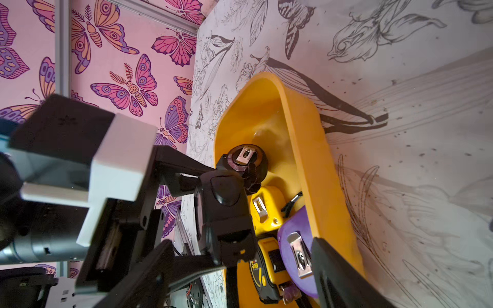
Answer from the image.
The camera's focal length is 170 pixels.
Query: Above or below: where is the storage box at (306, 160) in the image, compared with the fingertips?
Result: In the image, the storage box at (306, 160) is above the fingertips.
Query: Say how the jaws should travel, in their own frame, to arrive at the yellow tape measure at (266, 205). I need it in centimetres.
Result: Move the gripper 2.9 centimetres right, 6.7 centimetres down and 10.5 centimetres forward.
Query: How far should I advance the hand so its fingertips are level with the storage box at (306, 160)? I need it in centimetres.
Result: 5.3 centimetres in the pointing direction.
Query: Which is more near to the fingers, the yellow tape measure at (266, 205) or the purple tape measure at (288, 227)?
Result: My pick is the purple tape measure.
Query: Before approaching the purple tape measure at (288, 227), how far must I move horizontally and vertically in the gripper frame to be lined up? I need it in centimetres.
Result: Move 4.6 centimetres right and 5.7 centimetres down.
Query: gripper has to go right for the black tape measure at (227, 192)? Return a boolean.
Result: false
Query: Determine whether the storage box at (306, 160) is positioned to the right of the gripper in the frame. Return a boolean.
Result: true
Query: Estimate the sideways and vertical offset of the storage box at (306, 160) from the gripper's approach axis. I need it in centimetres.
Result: The in-plane displacement from the gripper axis to the storage box at (306, 160) amounts to 4.8 centimetres right and 2.3 centimetres up.
